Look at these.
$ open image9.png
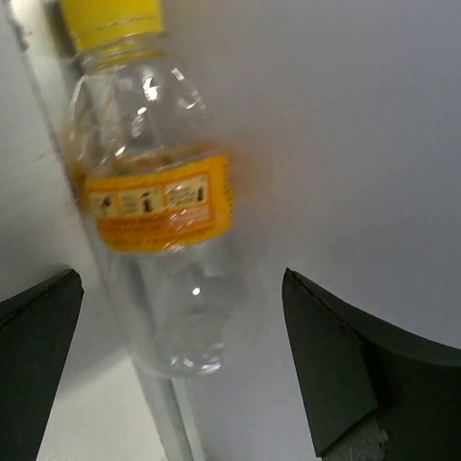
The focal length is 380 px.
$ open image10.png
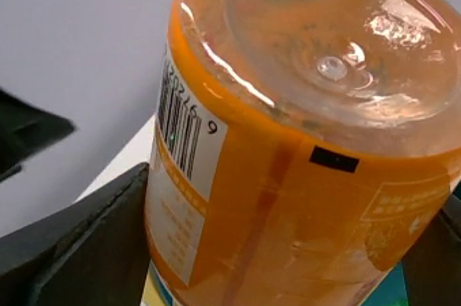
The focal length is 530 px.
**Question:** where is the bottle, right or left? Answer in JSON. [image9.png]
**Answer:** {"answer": "left"}

